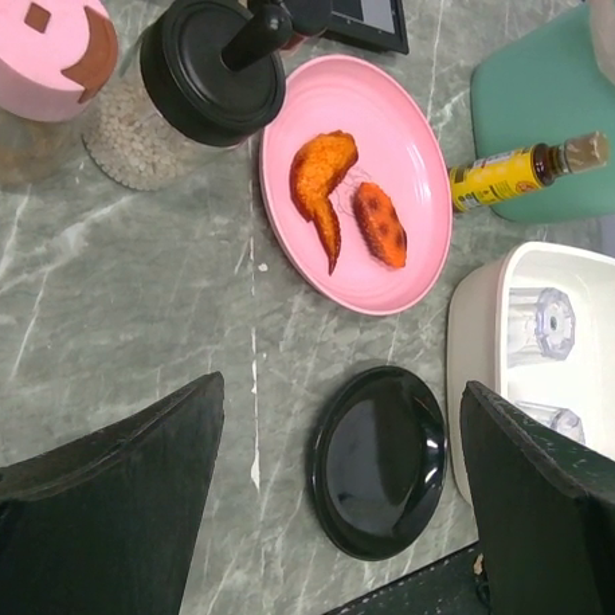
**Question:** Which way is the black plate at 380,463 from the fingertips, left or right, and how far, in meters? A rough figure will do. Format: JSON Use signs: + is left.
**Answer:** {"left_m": -0.02}

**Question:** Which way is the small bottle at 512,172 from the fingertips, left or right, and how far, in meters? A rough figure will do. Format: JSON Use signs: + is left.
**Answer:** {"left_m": -0.13}

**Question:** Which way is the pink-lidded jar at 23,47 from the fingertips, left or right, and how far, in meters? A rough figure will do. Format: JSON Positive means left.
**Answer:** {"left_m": 0.11}

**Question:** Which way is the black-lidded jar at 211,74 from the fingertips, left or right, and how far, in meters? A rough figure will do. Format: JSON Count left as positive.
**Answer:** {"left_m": 0.06}

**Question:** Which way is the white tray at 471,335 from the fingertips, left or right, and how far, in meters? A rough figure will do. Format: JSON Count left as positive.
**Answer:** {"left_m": -0.10}

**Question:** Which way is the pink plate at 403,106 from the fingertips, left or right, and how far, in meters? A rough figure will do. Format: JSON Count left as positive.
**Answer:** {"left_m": -0.04}

